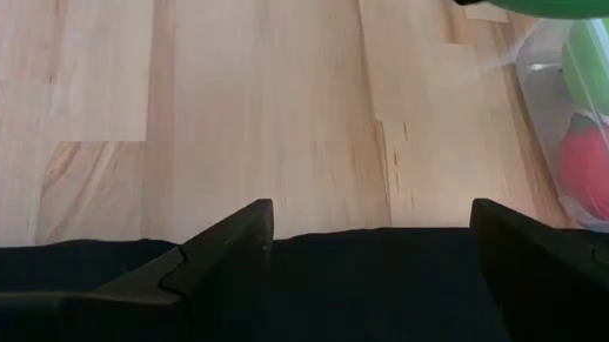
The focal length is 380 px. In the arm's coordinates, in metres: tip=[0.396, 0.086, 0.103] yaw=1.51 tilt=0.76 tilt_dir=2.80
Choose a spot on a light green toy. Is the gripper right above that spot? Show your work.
Light green toy: pixel (584, 68)
Spot straight below the gripper: (313, 250)
Offset right in the picture ≈ 0.151 m
Offset up in the picture ≈ 0.105 m
Picture right, in the arm's axes = (cos(yaw), sin(yaw)) = (cos(1.51), sin(1.51)) = (0.061, 0.998)
Picture up, in the arm's axes = (-sin(yaw), cos(yaw)) = (-0.998, 0.061)
Move = offset right * picture right + offset up * picture up = 0.151 * (0.061, 0.998) + 0.105 * (-0.998, 0.061) = (-0.096, 0.157) m
Goal = tip + move = (0.396, 0.086) + (-0.096, 0.157) = (0.300, 0.243) m
Length of the move = sqrt((-0.096)^2 + 0.157^2) = 0.184 m
Lined up (within 0.02 m)? 0.184 >= 0.02, so no
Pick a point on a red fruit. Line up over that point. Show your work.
Red fruit: pixel (589, 173)
Spot straight below the gripper: (313, 250)
Offset right in the picture ≈ 0.169 m
Offset up in the picture ≈ 0.049 m
Picture right, in the arm's axes = (cos(yaw), sin(yaw)) = (cos(1.51), sin(1.51)) = (0.061, 0.998)
Picture up, in the arm's axes = (-sin(yaw), cos(yaw)) = (-0.998, 0.061)
Move = offset right * picture right + offset up * picture up = 0.169 * (0.061, 0.998) + 0.049 * (-0.998, 0.061) = (-0.039, 0.172) m
Goal = tip + move = (0.396, 0.086) + (-0.039, 0.172) = (0.357, 0.258) m
Length of the move = sqrt((-0.039)^2 + 0.172^2) = 0.176 m
Lined up already (within 0.02 m)? 0.176 >= 0.02, so no
